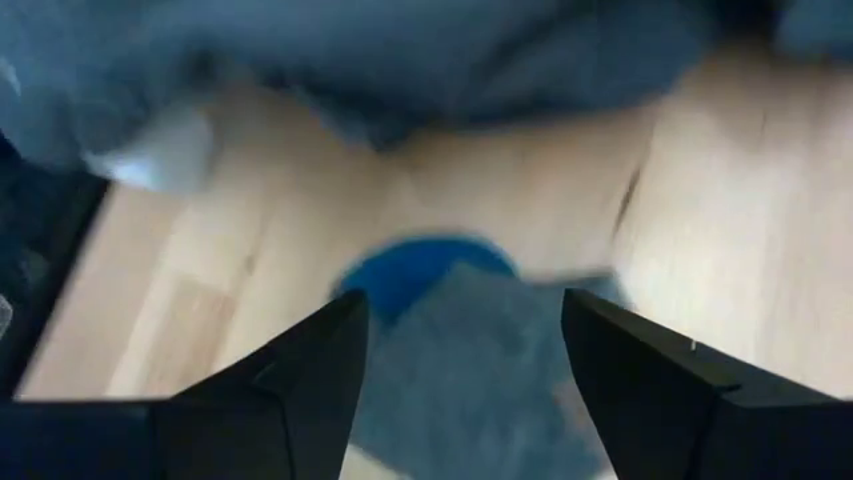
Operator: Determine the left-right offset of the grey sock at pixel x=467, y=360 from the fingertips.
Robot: 3 millimetres right
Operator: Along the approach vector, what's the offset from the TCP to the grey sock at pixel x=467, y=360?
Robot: 23 millimetres
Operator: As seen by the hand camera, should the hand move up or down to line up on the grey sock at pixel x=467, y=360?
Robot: down
